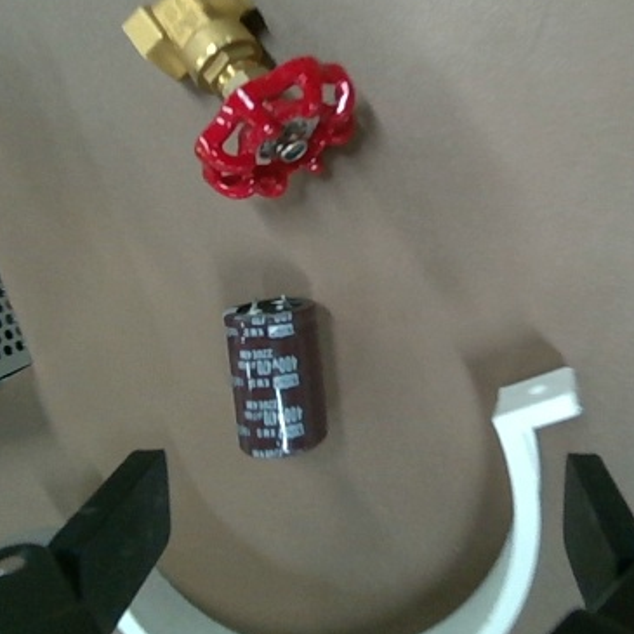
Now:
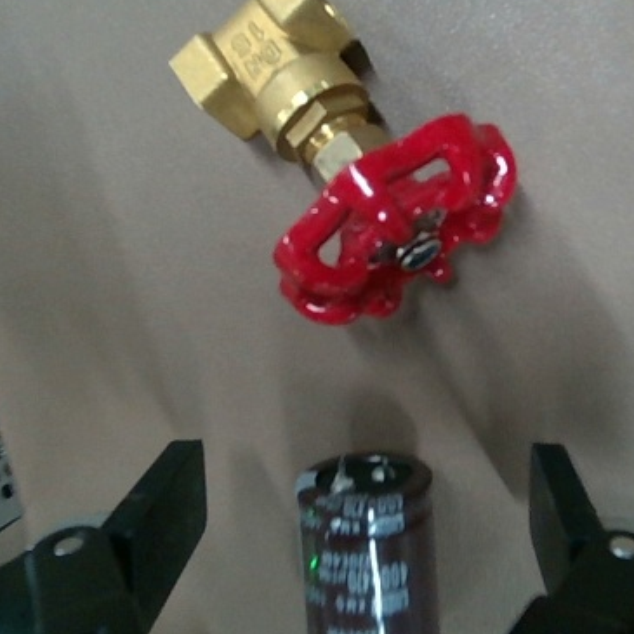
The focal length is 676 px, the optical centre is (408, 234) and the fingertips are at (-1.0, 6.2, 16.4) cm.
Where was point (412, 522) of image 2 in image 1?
[300, 329]
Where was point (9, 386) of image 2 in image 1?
[15, 270]
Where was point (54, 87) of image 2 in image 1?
[37, 46]
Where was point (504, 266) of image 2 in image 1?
[364, 163]
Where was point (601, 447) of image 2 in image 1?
[434, 284]
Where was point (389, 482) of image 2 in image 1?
[286, 309]
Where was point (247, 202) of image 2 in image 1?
[184, 126]
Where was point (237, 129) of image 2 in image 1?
[172, 73]
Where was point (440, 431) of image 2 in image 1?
[327, 281]
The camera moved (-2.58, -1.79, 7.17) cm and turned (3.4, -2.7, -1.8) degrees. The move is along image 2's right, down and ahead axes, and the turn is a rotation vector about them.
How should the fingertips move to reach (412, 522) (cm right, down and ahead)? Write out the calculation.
Same point in image 1: (300, 329)
Lens distortion: small
Without the rotation = (300, 329) rotated by (-3.4, 2.7, 1.8) degrees = (328, 367)
Parallax in y = 367 − 522 = -155 px
Pixels from centre = 367 − 234 = 133 px
Depth = (focal length × move down − pixels from centre × move ahead) ÷ parallax = (676 × (-1.79) − 133 × 7.17) ÷ (-155) = (-1210.04 − 953.61) ÷ (-155) = -2163.65 ÷ (-155) = 14.0 cm
Right of the camera = (x − centre x) × depth ÷ focal length = (412 − 408) × 14.0 ÷ 676 = 0.1 cm
Down from the camera = (y − centre y) × depth ÷ focal length = (522 − 234) × 14.0 ÷ 676 = 6.0 cm
From the fingertips = (right, down, depth) − fingertips = (0.1, 6.0, 14.0) − (-1.0, 6.2, 16.4) = (1.1, -0.2, -2.4) cm
Between the fingers? yes
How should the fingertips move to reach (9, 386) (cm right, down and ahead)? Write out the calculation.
Same point in image 1: (15, 270)
Lens distortion: small
Without the rotation = (15, 270) rotated by (-3.4, 2.7, 1.8) degrees = (53, 297)
Parallax in y = 297 − 386 = -89 px
Pixels from centre = 297 − 234 = 63 px
Depth = (focal length × move down − pixels from centre × move ahead) ÷ parallax = (676 × (-1.79) − 63 × 7.17) ÷ (-89) = (-1210.04 − 451.71) ÷ (-89) = -1661.75 ÷ (-89) = 18.7 cm
Right of the camera ≈ -11.2 cm
Down from the camera ≈ 4.2 cm
From the fingertips = (right, down, depth) − fingertips = (-11.2, 4.2, 18.7) − (-1.0, 6.2, 16.4) = (-10.2, -2.0, 2.3) cm
Between the fingers? no
